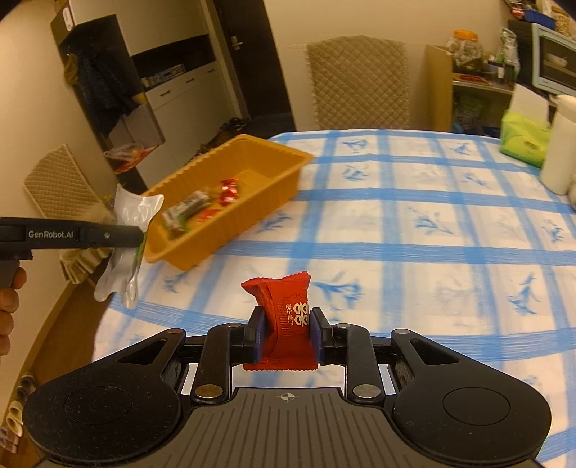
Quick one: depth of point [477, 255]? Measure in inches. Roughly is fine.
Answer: It's roughly 11 inches from the lens.
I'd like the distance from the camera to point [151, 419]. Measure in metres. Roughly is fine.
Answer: Its depth is about 0.04 metres.
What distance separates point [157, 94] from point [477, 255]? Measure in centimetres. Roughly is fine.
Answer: About 243 centimetres.
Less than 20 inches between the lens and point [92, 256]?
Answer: no
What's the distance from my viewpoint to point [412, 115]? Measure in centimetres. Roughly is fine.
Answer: The camera is 115 centimetres from point [412, 115].
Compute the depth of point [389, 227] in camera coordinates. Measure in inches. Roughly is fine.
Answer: Maybe 13 inches.
